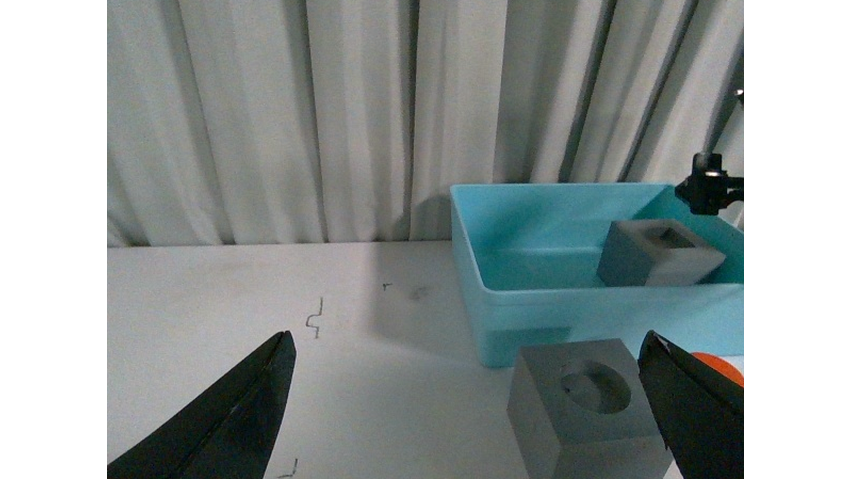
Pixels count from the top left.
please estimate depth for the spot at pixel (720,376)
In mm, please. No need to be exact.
83 mm
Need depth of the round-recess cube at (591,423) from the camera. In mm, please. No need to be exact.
278 mm
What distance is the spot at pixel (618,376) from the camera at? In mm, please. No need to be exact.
315 mm
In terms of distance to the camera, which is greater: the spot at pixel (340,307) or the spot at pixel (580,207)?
the spot at pixel (580,207)
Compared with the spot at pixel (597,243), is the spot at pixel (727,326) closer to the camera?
yes
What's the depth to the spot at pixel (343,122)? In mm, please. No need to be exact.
516 mm
